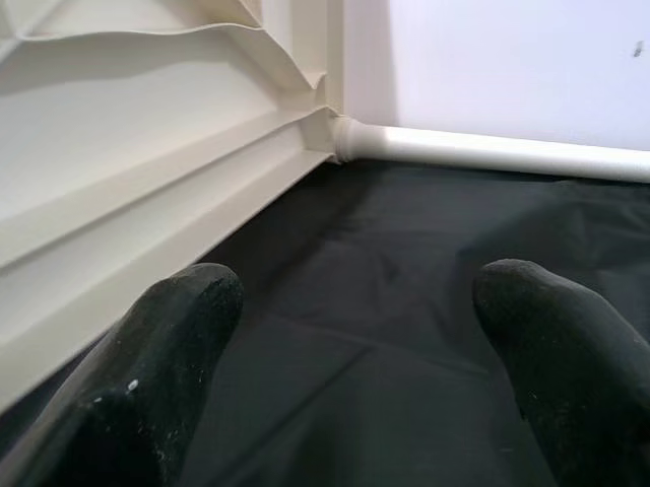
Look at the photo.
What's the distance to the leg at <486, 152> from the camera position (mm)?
436
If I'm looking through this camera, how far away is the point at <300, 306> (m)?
0.278
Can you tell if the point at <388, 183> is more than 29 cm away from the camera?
yep
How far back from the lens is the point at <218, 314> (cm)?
8.6
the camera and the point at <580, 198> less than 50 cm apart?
yep
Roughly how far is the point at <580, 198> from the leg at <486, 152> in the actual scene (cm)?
10.2
